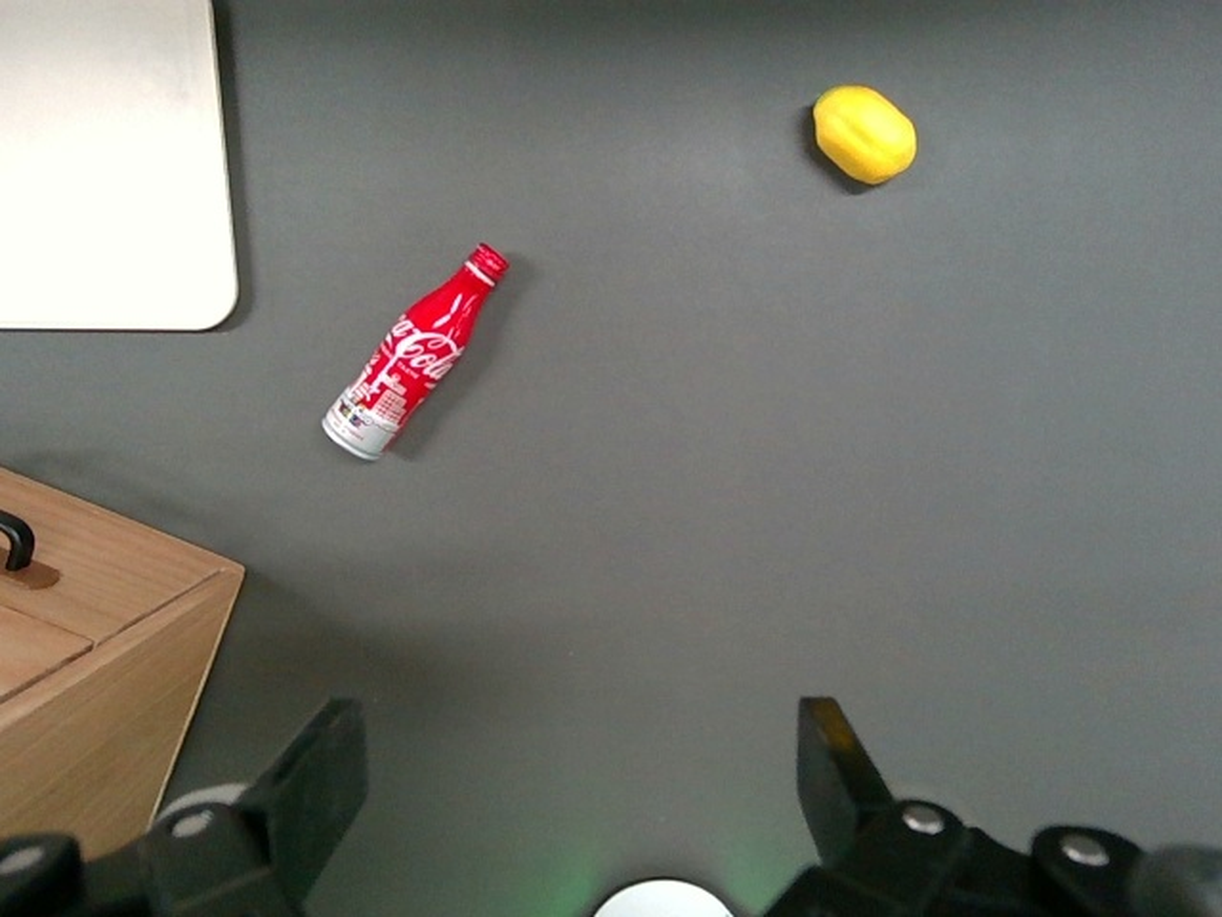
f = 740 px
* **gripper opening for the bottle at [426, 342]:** 5.1 centimeters
